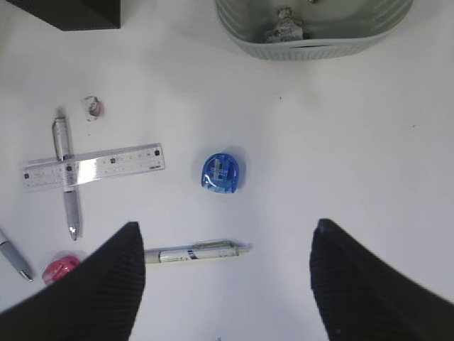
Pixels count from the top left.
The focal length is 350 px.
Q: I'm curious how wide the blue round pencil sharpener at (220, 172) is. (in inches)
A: about 1.5 in
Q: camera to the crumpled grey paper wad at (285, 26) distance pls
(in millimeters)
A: about 339 mm
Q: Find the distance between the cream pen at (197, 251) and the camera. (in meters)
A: about 0.363 m
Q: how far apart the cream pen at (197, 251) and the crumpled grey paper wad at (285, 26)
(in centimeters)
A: about 24.3 cm
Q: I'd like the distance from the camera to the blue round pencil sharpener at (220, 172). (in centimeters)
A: about 34.9 cm
